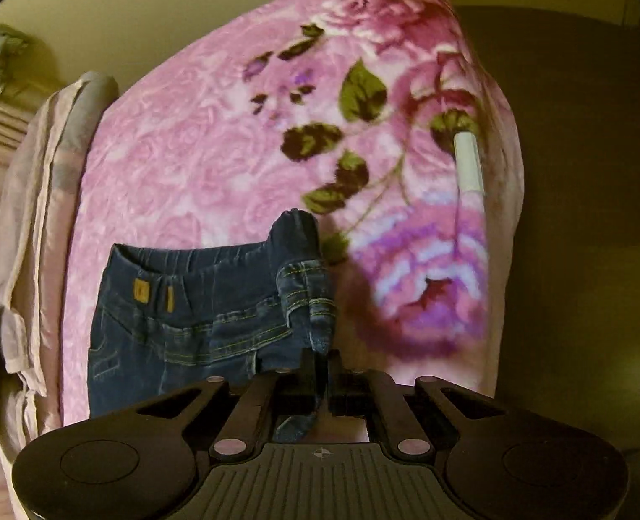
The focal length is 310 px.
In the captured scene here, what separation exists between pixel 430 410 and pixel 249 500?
52 mm

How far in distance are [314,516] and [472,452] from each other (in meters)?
0.03

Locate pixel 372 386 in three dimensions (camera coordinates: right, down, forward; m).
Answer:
(0.015, 0.036, 0.085)

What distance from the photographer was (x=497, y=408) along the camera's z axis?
6.6cm

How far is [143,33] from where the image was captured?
1.226 feet

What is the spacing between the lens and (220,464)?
0.161 ft

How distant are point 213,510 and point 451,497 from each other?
40mm

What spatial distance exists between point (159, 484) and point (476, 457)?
0.199 ft

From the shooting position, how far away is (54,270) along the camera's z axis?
1.278 ft

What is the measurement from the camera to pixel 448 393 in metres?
0.08

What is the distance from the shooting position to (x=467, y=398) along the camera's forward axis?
74mm

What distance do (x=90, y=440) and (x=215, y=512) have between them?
0.113 feet

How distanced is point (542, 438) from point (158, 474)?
80 millimetres

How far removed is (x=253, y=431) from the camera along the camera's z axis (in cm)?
6.0

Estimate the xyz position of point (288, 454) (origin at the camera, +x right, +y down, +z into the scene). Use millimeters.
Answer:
(-6, 38, 53)

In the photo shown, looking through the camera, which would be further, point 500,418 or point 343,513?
point 500,418

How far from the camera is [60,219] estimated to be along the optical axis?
382 mm

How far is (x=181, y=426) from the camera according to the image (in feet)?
0.20

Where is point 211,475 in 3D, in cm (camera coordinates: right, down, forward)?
(-2.0, 3.9, 4.5)
